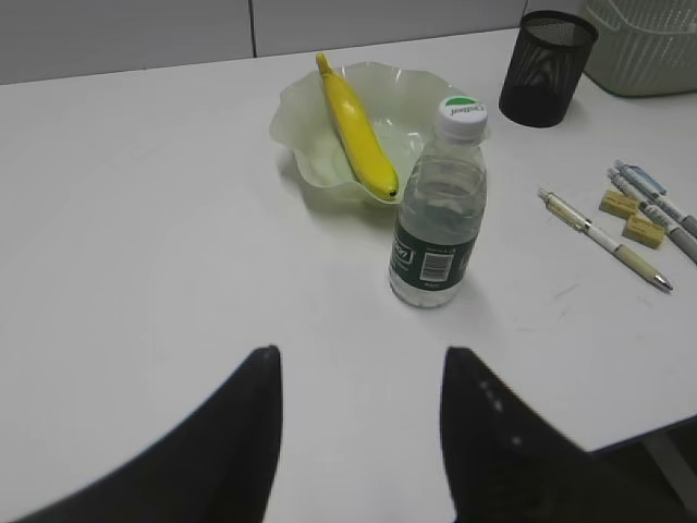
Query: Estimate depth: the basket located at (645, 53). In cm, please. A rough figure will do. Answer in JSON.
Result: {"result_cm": 62}
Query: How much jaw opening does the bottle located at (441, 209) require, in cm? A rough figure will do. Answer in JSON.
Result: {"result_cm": 5}
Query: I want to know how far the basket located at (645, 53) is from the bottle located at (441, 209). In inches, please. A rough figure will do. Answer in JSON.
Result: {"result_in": 17}
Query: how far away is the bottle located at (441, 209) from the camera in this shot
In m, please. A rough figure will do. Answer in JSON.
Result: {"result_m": 0.36}
